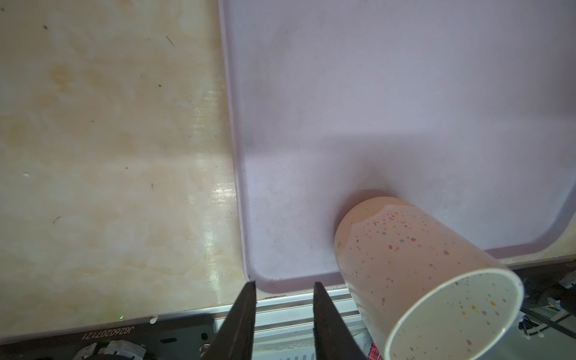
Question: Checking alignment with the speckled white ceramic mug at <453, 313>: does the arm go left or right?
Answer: right

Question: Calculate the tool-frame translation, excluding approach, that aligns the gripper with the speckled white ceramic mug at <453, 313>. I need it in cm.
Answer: 12.9 centimetres to the right and 6.6 centimetres down

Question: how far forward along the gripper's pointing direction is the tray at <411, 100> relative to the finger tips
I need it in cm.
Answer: ~10.9 centimetres

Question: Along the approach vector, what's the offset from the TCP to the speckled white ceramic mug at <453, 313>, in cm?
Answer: ~2.9 centimetres

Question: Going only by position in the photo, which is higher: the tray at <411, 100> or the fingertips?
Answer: the tray at <411, 100>

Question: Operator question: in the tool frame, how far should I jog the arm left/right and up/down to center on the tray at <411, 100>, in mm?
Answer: 106 millimetres to the right and 66 millimetres up

